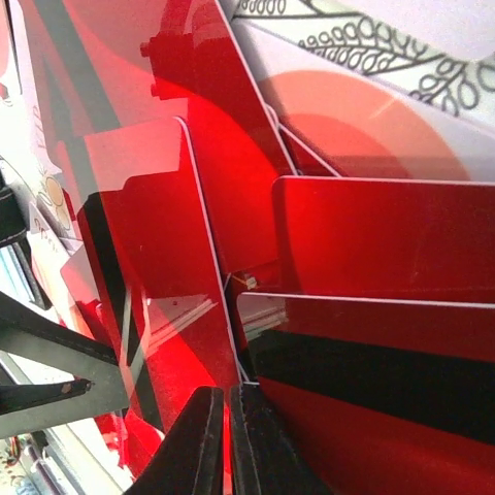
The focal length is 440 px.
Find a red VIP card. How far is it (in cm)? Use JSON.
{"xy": [397, 239], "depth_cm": 5.7}
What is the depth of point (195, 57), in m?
0.071
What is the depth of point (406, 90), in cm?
5.1
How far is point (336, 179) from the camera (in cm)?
6.1
